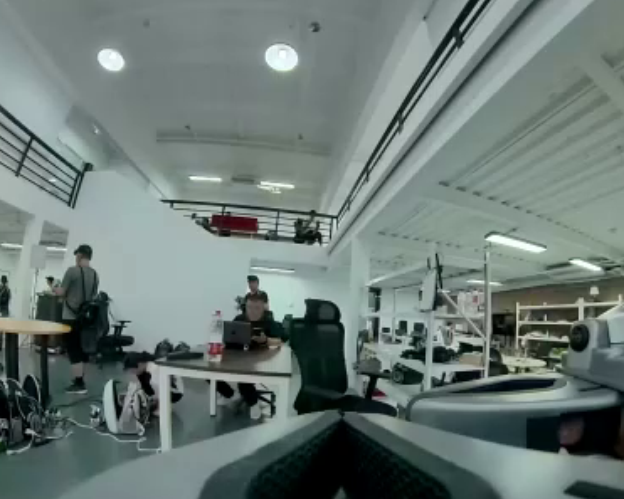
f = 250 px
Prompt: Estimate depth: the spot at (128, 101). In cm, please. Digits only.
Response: 572.3

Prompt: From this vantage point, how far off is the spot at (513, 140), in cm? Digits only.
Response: 176.4

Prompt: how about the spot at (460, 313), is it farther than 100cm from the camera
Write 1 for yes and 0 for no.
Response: 1

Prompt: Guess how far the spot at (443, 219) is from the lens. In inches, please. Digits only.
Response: 145.4

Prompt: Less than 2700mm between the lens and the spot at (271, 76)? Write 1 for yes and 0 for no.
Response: 0

